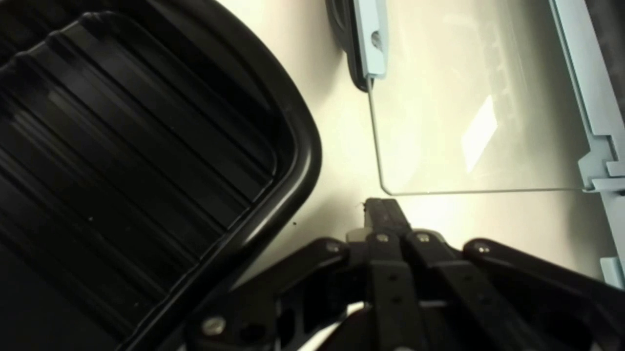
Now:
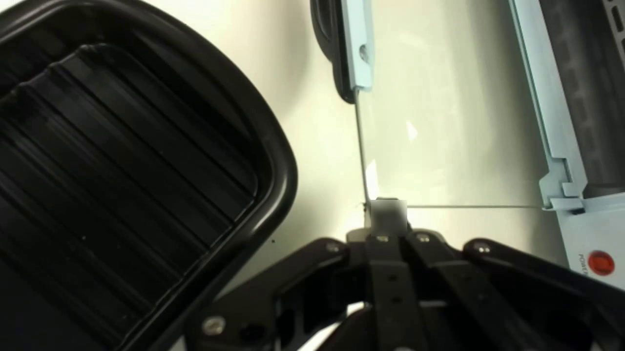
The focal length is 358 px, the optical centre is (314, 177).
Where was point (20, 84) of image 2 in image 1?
[18, 54]
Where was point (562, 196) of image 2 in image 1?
[606, 176]
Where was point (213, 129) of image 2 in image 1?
[228, 103]
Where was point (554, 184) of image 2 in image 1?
[596, 163]
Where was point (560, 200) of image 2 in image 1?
[604, 181]
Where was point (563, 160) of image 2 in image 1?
[607, 137]
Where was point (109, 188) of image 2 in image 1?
[117, 166]
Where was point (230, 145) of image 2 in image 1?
[246, 121]
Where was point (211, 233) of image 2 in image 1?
[228, 214]
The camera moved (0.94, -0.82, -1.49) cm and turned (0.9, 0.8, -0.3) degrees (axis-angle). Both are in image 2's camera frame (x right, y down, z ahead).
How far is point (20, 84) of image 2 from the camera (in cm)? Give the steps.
Same point in image 1: (18, 54)
Lens distortion: small
Without the rotation = (18, 54) rotated by (-0.9, -0.8, 0.3) degrees = (12, 57)
Parallax in y = 57 − 84 = -27 px
Pixels from centre = 57 − 177 = -120 px
Depth = (focal length × move down − pixels from centre × move ahead) / parallax = (358 × (-0.82) − (-120) × (-1.49)) / (-27) = (-293.56 − 178.8) / (-27) = -472.36 / (-27) = 17.5 cm
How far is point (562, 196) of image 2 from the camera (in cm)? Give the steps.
Same point in image 1: (606, 176)
Lens distortion: small
Without the rotation = (606, 176) rotated by (-0.9, -0.8, 0.3) degrees = (598, 183)
Parallax in x = 598 − 562 = 36 px
Pixels from centre = 598 − 314 = 284 px
Depth = (focal length × move right − pixels from centre × move ahead) / parallax = (358 × 0.94 − 284 × (-1.49)) / 36 = (336.52 − (-423.16)) / 36 = 759.68 / 36 = 21.1 cm
